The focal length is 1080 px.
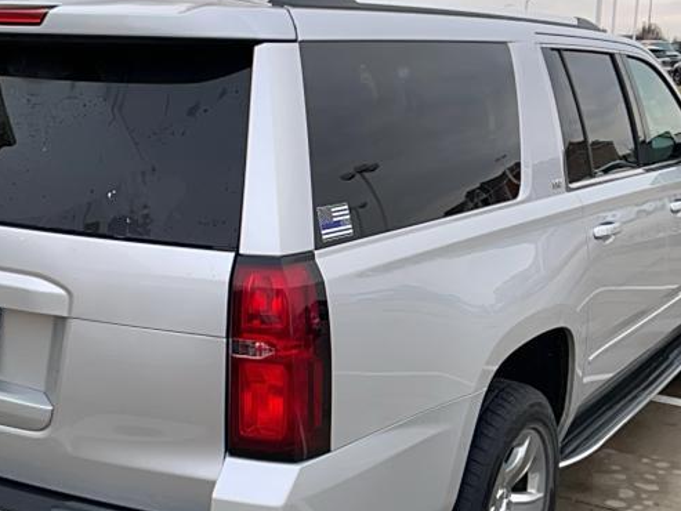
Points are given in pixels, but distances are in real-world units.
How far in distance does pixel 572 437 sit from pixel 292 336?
203 cm

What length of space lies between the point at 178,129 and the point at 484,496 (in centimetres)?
136

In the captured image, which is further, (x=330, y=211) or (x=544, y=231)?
(x=544, y=231)

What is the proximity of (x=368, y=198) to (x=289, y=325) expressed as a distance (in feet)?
1.61

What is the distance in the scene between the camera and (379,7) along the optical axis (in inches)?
116

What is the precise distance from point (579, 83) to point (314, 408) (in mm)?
2166

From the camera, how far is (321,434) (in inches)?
93.6

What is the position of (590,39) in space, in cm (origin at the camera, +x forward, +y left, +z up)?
(433, -98, 84)

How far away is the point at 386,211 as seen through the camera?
271 cm

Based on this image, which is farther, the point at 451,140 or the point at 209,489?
the point at 451,140

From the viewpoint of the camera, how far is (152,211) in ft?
7.86

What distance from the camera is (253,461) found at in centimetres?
232

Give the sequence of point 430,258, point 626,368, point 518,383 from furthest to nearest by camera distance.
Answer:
point 626,368 > point 518,383 > point 430,258

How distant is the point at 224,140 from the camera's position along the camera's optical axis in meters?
2.40

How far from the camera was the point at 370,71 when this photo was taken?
282 cm

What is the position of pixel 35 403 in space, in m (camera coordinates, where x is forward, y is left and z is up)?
(2.47, 0.70, -0.34)

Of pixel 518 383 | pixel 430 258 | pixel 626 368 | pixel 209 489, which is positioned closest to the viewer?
pixel 209 489

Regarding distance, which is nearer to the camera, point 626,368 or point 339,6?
point 339,6

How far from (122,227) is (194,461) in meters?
0.54

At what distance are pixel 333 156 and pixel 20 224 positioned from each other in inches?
29.4

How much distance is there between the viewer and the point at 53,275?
240cm

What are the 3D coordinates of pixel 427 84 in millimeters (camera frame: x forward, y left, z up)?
(3080, -242, 476)

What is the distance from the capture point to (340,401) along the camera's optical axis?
2.42 m
